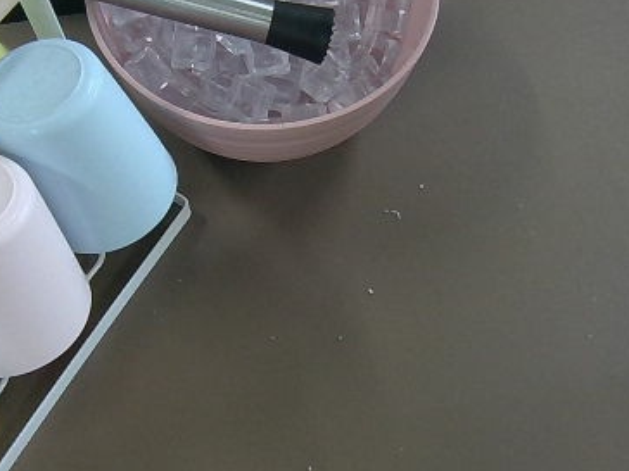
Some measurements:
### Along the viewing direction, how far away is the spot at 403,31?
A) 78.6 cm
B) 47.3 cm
B) 47.3 cm

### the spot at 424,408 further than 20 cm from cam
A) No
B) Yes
B) Yes

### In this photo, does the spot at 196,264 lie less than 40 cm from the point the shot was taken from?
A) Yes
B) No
B) No

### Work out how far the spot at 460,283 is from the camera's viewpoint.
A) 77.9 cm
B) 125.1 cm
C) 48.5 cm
C) 48.5 cm

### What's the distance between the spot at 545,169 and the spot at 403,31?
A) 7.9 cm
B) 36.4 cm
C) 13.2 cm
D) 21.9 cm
C) 13.2 cm

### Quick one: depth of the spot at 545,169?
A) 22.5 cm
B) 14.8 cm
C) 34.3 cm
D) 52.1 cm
D) 52.1 cm

